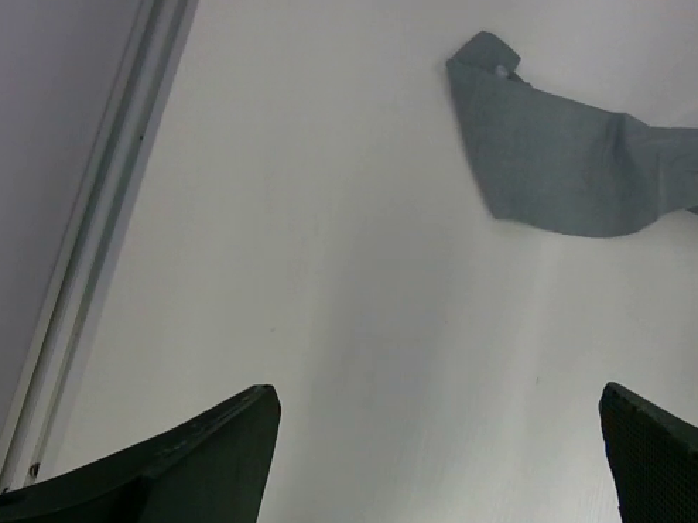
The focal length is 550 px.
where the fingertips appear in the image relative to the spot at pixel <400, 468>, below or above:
Above
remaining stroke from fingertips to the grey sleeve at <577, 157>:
12.5 inches
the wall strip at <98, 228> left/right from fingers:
11.0 inches left
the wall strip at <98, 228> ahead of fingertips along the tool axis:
10.7 inches
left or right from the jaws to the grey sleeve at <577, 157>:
Right
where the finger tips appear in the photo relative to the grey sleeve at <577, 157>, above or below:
Below
